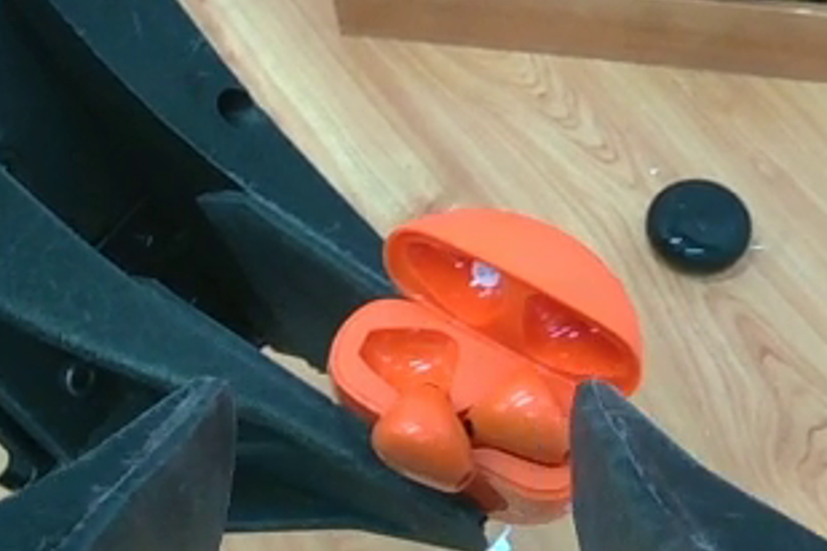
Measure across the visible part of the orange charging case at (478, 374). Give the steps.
Actual size ~ 4.6 cm
Endpoints: (424, 481), (555, 227)
Apparent size = sqrt((555 - 424)**2 + (481 - 227)**2) = 286 px
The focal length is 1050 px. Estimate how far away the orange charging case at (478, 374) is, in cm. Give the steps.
Distance from the camera = focal length * actual size / apparent size = 1050 * 4.6 / 286 = 16.9 cm
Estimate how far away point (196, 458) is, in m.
0.129
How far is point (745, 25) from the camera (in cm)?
52.9
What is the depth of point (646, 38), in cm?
54.9
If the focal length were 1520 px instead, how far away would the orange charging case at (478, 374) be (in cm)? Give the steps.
Distance from the camera = focal length * actual size / apparent size = 1520 * 4.6 / 286 = 24.4 cm
